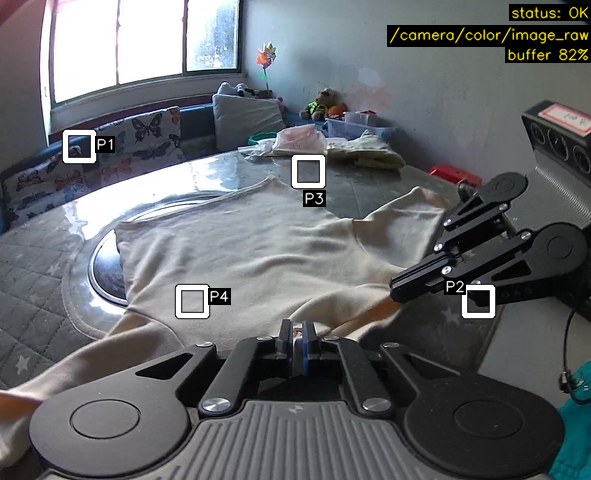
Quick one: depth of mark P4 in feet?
0.8
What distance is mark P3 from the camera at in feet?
1.9
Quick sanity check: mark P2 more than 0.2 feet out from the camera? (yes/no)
yes
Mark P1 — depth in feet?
4.3
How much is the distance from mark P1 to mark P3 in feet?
5.8
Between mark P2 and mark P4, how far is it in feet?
0.8
